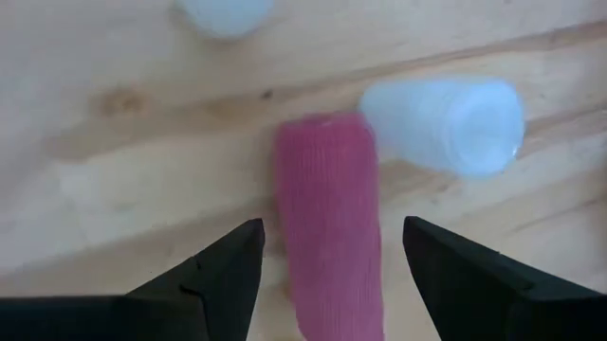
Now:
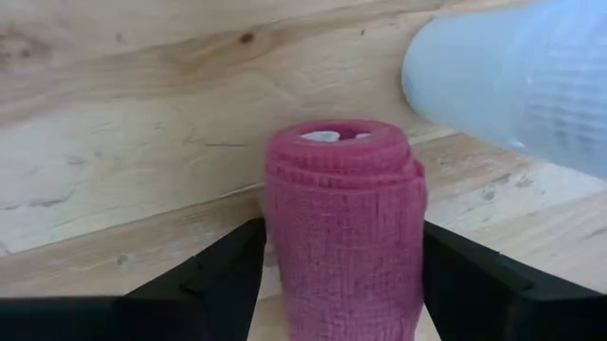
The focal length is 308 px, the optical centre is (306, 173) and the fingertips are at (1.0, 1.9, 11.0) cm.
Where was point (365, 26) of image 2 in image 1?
[339, 87]
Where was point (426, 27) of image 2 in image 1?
[370, 88]
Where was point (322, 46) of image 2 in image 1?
[314, 99]
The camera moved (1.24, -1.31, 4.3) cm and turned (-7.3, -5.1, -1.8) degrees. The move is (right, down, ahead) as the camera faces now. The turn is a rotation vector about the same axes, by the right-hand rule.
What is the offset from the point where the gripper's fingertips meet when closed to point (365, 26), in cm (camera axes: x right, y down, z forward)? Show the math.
Same point in image 1: (339, 87)
Lens distortion: small
Corrected for the turn = (339, 87) rotated by (7.3, 5.1, 1.8) degrees = (373, 43)
Parallax in y = 43 - 26 = 17 px
Pixels from centre = 43 - 173 = -130 px
Depth = (focal length × move down - pixels from centre × move ahead) / parallax = (308 × (-1.31) - (-130) × 4.3) / 17 = (-403.48 - (-559)) / 17 = 155.52 / 17 = 9.1 cm
Right of the camera = (x - centre x) × depth / focal length = (365 - 306) × 9.1 / 308 = 1.7 cm
Down from the camera = (y - centre y) × depth / focal length = (26 - 173) × 9.1 / 308 = -4.3 cm
Offset = (right, down, depth) - fingertips = (1.7, -4.3, 9.1) - (1.0, 1.9, 11.0) = (0.7, -6.2, -1.9) cm
Between the fingers? no
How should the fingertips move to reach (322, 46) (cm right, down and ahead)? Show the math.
Same point in image 1: (314, 99)
Lens distortion: small
Corrected for the turn = (314, 99) rotated by (7.3, 5.1, 1.8) degrees = (346, 56)
Parallax in x = 346 - 322 = 24 px
Pixels from centre = 346 - 306 = 40 px
Depth = (focal length × move right - pixels from centre × move ahead) / parallax = (308 × 1.24 - 40 × 4.3) / 24 = (381.92 - 172) / 24 = 209.92 / 24 = 8.7 cm
Right of the camera = (x - centre x) × depth / focal length = (322 - 306) × 8.7 / 308 = 0.5 cm
Down from the camera = (y - centre y) × depth / focal length = (46 - 173) × 8.7 / 308 = -3.6 cm
Offset = (right, down, depth) - fingertips = (0.5, -3.6, 8.7) - (1.0, 1.9, 11.0) = (-0.5, -5.5, -2.3) cm
Between the fingers? no
